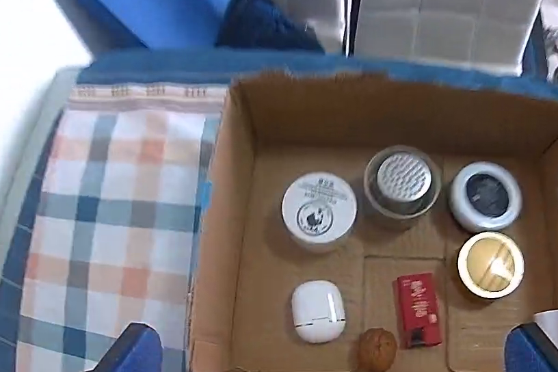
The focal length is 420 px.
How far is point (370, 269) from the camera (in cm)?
40.3
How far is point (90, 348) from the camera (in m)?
0.365
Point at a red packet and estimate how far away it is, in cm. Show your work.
Position in the image: (417, 299)
Endpoints: (414, 274), (422, 346)
Apparent size = √((422 - 414)² + (346 - 274)²) = 72 px
Real size ≈ 6.9 cm
Distance from the camera = focal length · real size / apparent size = 420 · 6.9 / 72 = 40.2 cm
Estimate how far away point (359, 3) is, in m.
0.781
